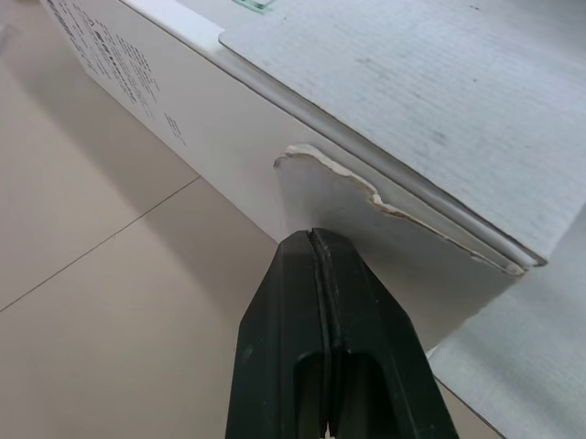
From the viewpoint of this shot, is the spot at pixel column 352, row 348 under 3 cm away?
no

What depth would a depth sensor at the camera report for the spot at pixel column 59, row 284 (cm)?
14.9 cm

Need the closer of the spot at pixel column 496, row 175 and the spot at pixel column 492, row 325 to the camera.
the spot at pixel column 496, row 175

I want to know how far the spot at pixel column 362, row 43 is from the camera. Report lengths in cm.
8.3 cm

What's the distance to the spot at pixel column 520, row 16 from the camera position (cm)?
8.9 cm

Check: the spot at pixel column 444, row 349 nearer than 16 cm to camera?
yes

